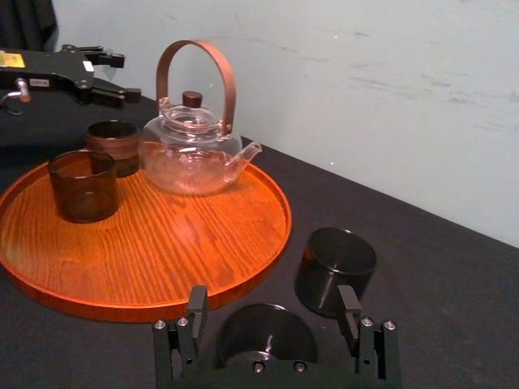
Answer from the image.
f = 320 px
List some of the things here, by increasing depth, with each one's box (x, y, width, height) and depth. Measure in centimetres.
dark glass cup: [217, 303, 100, 63], 24.2 cm
round wooden tray: [0, 164, 291, 158], 31.7 cm
dark glass cup: [48, 150, 71, 73], 32.4 cm
dark glass cup: [295, 228, 81, 90], 33.6 cm
clear glass teapot: [139, 41, 122, 153], 40.2 cm
dark glass cup: [86, 120, 54, 57], 41.2 cm

